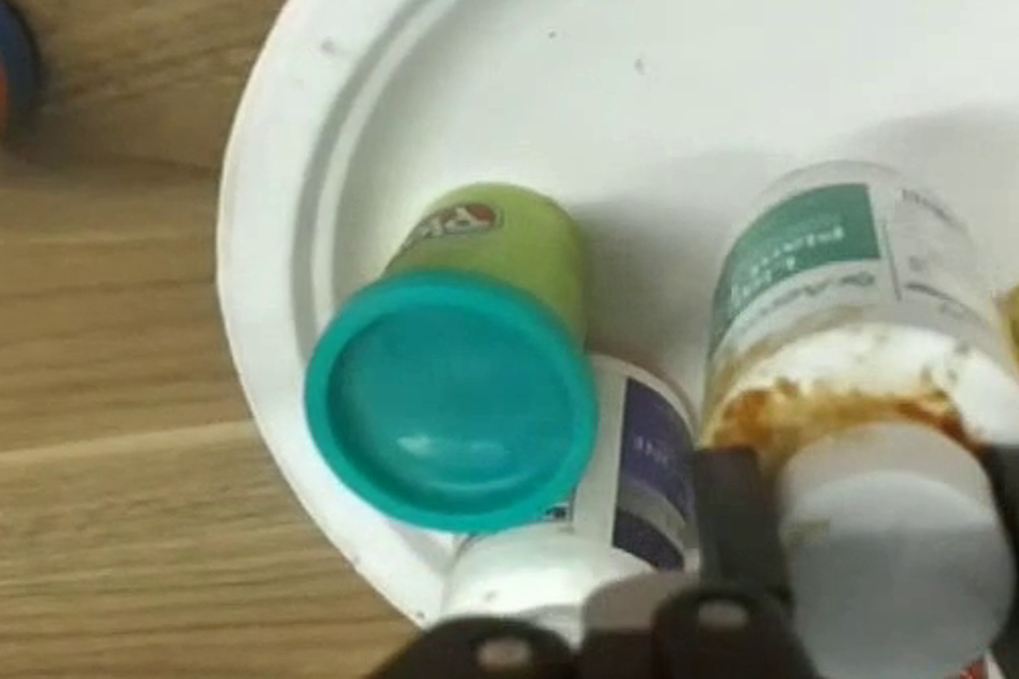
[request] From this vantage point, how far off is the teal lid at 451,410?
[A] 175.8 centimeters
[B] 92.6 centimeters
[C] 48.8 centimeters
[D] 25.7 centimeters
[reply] D
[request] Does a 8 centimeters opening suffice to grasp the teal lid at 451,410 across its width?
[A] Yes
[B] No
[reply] A
